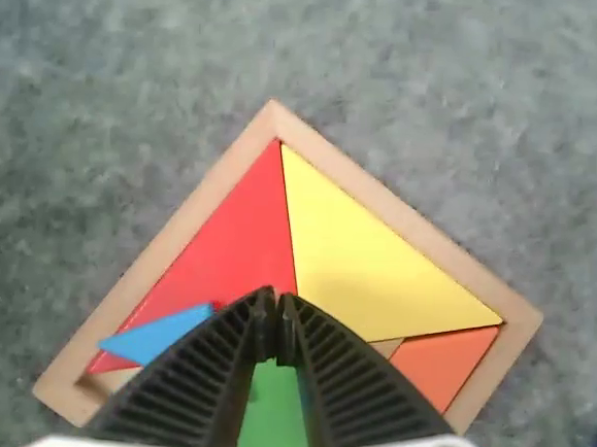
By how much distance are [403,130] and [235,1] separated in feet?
0.25

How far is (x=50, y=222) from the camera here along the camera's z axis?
0.16 meters

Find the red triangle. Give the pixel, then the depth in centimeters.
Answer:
(234, 241), 15.1 centimeters

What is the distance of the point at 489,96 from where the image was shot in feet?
0.56

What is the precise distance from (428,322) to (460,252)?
0.03 meters

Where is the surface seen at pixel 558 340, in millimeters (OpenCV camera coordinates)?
(94, 42, 166)

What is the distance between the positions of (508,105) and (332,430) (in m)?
0.14

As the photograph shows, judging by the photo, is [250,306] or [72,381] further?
[72,381]

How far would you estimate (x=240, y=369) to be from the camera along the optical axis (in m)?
0.10

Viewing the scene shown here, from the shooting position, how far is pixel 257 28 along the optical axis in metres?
0.17

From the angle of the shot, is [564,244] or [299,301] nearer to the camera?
[299,301]

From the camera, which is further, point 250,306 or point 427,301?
point 427,301

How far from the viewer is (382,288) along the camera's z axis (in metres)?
0.15

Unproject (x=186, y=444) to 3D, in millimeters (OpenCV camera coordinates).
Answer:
(-19, 37, 79)

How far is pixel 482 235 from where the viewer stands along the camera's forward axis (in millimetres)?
167

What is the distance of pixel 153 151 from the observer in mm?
161

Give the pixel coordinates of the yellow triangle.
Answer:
[367, 255]

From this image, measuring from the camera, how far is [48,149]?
0.16 meters

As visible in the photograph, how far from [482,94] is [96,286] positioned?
15.2cm
